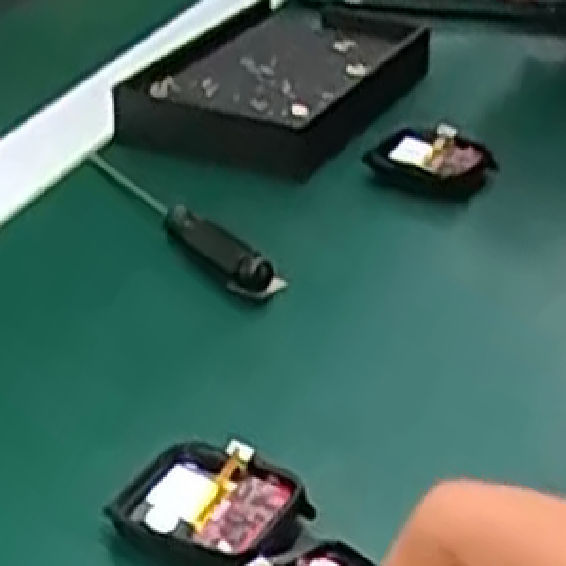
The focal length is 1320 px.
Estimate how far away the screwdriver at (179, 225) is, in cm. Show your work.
Edge pixels: (96, 152), (270, 298)
Actual size across the view ≈ 8.3 cm
Size in pixels = √((270 − 96)² + (298 − 152)²) = 227 px
Depth = focal length × actual size / size in pixels = 1320 × 8.3 / 227 = 48.3 cm
